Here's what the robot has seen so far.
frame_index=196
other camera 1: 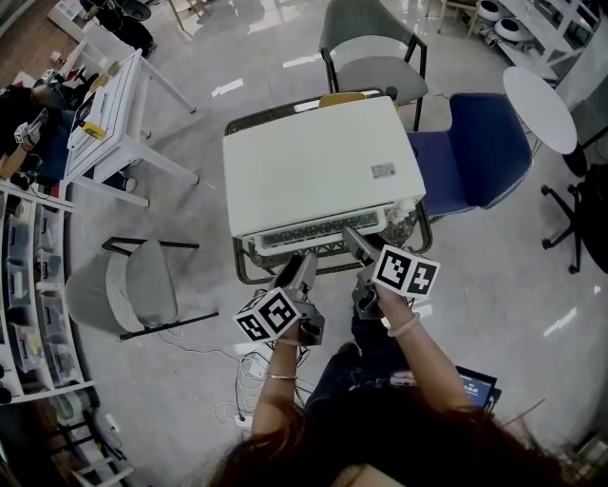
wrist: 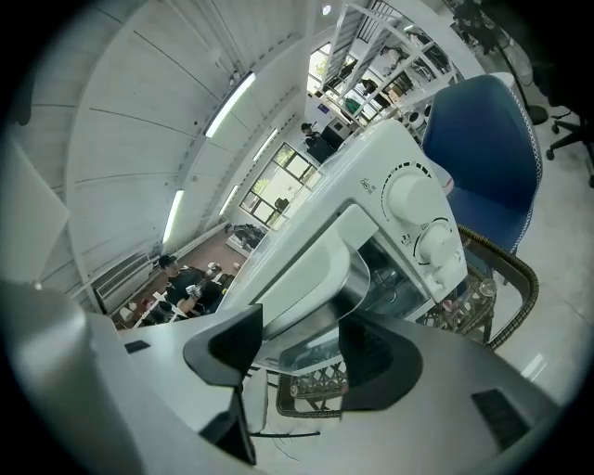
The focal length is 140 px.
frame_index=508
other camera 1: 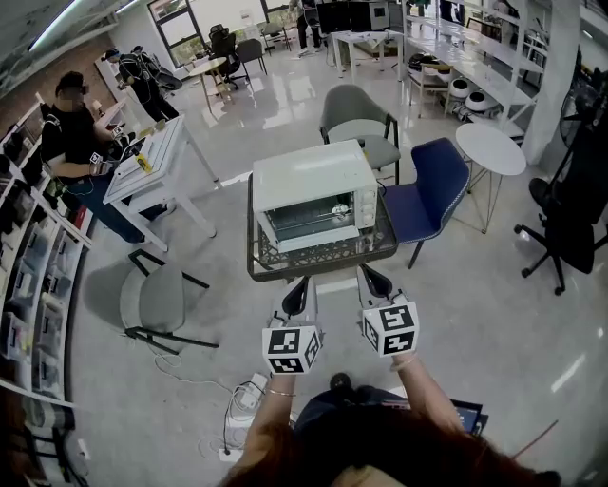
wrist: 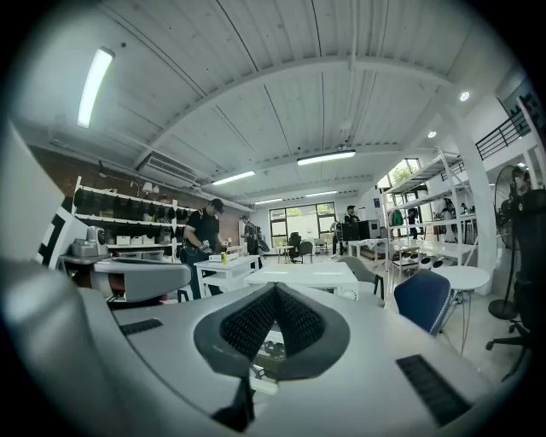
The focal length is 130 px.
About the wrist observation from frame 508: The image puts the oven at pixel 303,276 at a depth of 0.5 meters.
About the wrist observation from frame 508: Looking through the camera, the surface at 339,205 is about 4.8 meters away.
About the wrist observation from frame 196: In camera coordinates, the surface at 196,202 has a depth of 3.2 meters.
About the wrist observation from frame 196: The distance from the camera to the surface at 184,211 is 2.9 meters.
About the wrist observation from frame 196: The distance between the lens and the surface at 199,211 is 3.6 meters.
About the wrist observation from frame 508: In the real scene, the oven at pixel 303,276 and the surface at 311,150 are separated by 2.9 meters, point to point.
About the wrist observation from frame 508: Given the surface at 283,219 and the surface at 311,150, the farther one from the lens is the surface at 283,219.
